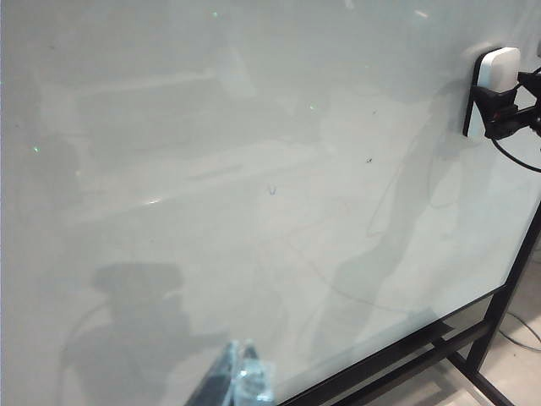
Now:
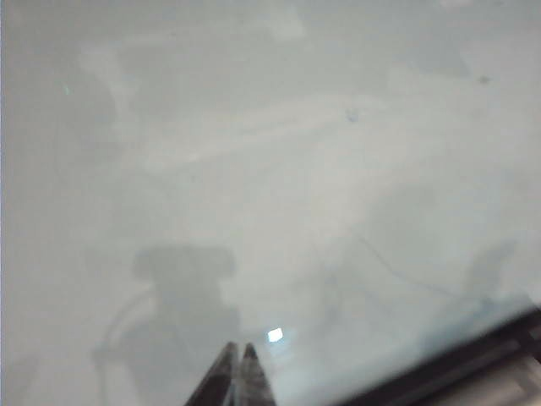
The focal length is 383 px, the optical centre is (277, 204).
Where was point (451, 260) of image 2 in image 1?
[368, 281]
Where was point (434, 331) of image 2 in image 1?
[360, 338]
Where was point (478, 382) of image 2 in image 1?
[400, 380]
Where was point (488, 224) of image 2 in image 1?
[394, 252]
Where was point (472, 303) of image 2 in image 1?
[389, 314]
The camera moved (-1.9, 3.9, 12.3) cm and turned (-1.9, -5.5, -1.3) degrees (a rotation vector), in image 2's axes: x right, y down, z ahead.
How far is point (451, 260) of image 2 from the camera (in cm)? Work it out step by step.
Match in image 1: (368, 281)
Lens distortion: small
Corrected for the turn = (368, 281) rotated by (1.9, 5.5, 1.3) degrees = (405, 272)
Disparity in x = 405 - 451 = -46 px
Pixels from centre = 405 - 277 = 128 px
Depth = (focal length * move right - pixels from centre * move ahead) / disparity = (383 * (-1.9) - 128 * 12.3) / (-46) = (-727.7 - 1574.4) / (-46) = -2302.1 / (-46) = 50.0 cm
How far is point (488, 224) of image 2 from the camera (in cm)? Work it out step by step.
Match in image 1: (394, 252)
Lens distortion: small
Corrected for the turn = (394, 252) rotated by (1.9, 5.5, 1.3) degrees = (434, 244)
Disparity in x = 434 - 488 = -54 px
Pixels from centre = 434 - 277 = 157 px
Depth = (focal length * move right - pixels from centre * move ahead) / disparity = (383 * (-1.9) - 157 * 12.3) / (-54) = (-727.7 - 1931.1) / (-54) = -2658.8 / (-54) = 49.2 cm
